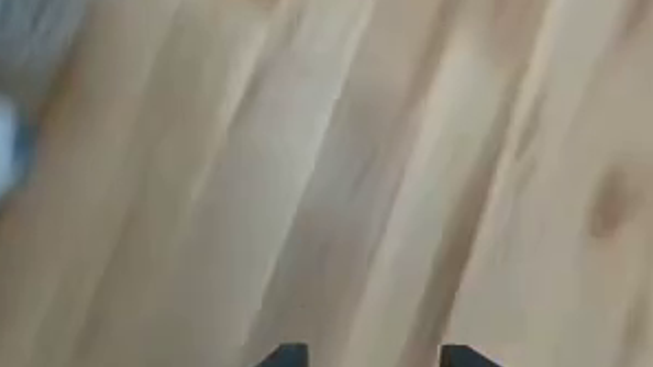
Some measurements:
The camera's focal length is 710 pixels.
The distance from the camera to the spot at (471,128) comes out to 373 millimeters.
The distance from the camera to the spot at (537,172) comes out to 375 millimeters.
The distance from the camera to the spot at (214,104) comes out to 349 millimeters.
From where the picture was taken, the spot at (465,280) is about 351 millimeters away.
